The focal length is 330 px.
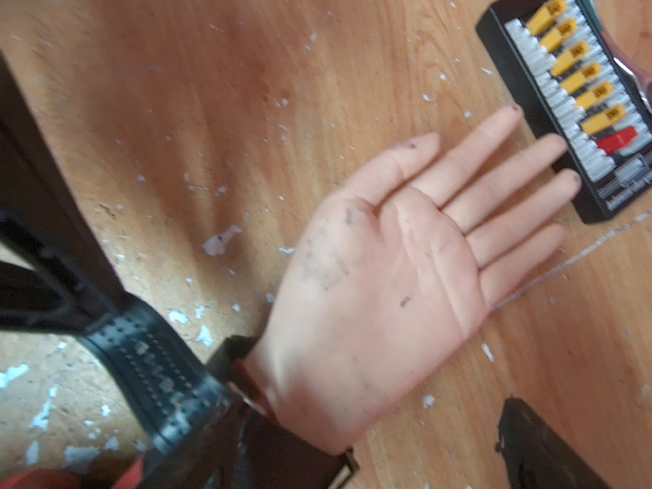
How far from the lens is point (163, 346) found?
0.404ft

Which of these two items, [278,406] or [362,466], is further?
[362,466]

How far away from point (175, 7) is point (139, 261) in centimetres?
12.8

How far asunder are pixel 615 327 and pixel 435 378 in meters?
0.126

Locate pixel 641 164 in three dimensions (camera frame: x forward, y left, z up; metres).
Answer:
(0.180, -0.198, 0.047)

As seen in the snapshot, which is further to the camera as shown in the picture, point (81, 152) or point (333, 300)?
point (81, 152)

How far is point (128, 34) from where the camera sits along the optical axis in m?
0.185

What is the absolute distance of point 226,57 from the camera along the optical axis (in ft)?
0.616

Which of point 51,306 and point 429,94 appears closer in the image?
point 51,306

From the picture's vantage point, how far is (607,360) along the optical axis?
18.8 centimetres

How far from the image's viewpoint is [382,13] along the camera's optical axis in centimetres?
19.7

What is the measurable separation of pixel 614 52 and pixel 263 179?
0.244m

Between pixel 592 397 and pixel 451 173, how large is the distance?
0.159 meters

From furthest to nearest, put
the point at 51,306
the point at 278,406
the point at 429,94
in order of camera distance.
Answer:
the point at 429,94 → the point at 278,406 → the point at 51,306

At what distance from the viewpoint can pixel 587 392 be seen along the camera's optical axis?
0.608ft

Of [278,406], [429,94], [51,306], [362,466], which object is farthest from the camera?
[429,94]

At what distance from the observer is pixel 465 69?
0.197 m

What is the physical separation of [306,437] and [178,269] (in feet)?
0.319

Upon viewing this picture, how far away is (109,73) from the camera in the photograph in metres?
0.183

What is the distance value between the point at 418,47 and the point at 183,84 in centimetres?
13.7

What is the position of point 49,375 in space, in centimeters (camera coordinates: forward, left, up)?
(17.0, 12.1, -5.4)

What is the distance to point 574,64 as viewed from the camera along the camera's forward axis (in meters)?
0.181

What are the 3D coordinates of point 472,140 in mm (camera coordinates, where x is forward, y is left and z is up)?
(164, -78, 52)
